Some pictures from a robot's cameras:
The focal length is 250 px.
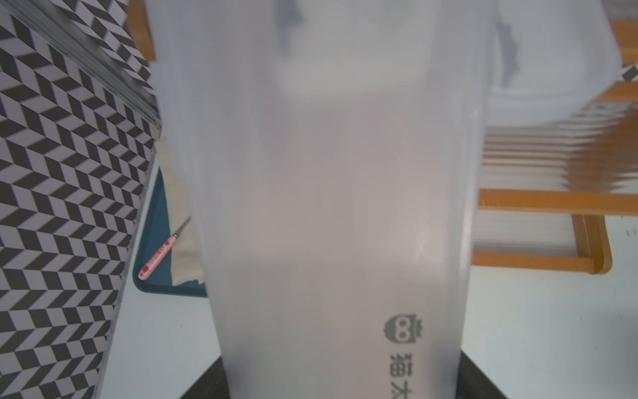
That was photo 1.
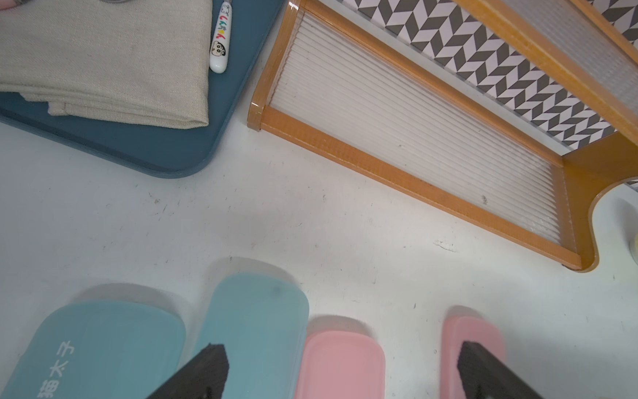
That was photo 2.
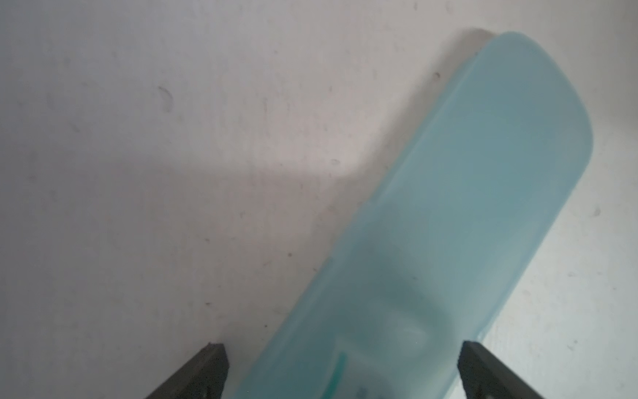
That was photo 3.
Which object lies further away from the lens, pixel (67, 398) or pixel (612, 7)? Pixel (612, 7).
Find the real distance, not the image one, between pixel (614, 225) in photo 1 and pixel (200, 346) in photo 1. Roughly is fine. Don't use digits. Sixty-nine centimetres.
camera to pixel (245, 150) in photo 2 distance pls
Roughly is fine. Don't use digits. Twenty-five centimetres.
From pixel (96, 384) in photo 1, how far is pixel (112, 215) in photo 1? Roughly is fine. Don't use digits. Twenty-seven centimetres.
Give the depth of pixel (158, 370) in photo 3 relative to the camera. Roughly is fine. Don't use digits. Nine centimetres.
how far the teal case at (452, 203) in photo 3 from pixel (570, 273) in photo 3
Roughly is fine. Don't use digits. Nine centimetres.
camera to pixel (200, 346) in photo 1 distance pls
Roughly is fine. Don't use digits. Forty-one centimetres.
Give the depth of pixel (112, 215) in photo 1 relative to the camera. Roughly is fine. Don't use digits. Forty-eight centimetres.
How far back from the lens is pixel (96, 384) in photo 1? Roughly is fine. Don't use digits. Forty-three centimetres.
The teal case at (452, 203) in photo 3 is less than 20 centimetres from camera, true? Yes.
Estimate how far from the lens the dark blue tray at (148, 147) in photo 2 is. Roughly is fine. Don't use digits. Twenty-two centimetres.
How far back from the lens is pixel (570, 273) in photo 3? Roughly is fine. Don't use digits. Thirteen centimetres.
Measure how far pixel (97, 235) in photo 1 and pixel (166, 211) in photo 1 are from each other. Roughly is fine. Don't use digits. Eleven centimetres.
